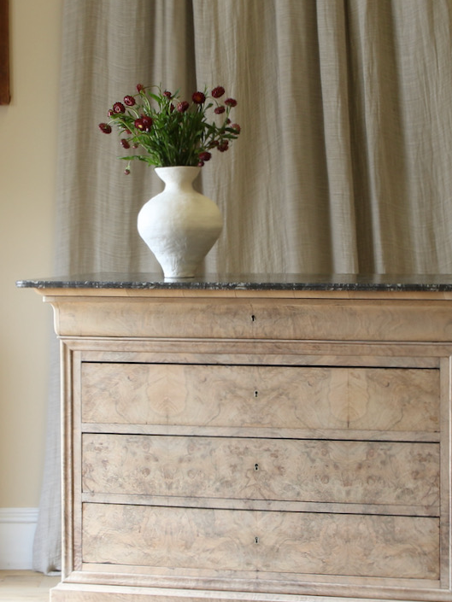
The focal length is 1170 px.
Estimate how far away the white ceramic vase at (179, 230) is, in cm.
291.0
